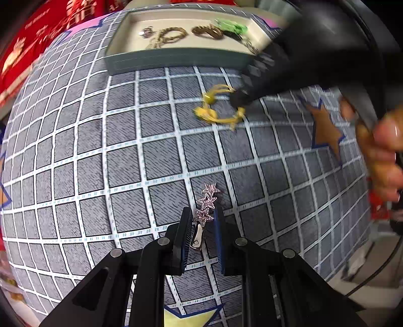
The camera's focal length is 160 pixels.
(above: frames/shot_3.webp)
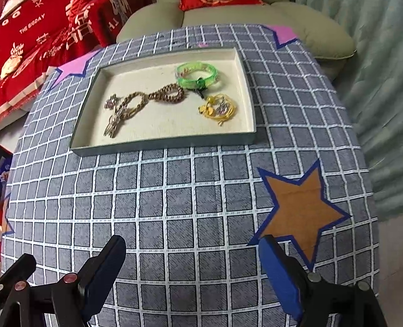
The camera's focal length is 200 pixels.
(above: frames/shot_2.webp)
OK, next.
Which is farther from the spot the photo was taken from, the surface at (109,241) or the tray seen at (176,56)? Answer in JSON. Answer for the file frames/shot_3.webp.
{"estimate": "tray seen at (176,56)"}

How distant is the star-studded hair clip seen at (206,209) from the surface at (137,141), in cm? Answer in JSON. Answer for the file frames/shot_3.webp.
{"estimate_cm": 9.8}

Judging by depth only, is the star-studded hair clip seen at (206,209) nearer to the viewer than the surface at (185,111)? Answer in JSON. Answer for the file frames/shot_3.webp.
{"estimate": true}

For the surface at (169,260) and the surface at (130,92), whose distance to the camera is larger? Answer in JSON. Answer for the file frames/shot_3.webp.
{"estimate": "surface at (130,92)"}

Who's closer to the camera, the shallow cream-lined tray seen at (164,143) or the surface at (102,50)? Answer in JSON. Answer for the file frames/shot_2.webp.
{"estimate": "shallow cream-lined tray seen at (164,143)"}

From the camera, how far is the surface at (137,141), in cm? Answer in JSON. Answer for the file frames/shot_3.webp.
{"estimate_cm": 15.0}

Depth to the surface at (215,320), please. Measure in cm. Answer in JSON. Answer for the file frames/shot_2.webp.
{"estimate_cm": 18.4}

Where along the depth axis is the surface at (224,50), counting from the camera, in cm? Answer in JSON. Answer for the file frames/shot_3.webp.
{"estimate_cm": 15.6}

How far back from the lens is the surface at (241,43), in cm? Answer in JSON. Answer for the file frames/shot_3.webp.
{"estimate_cm": 22.7}

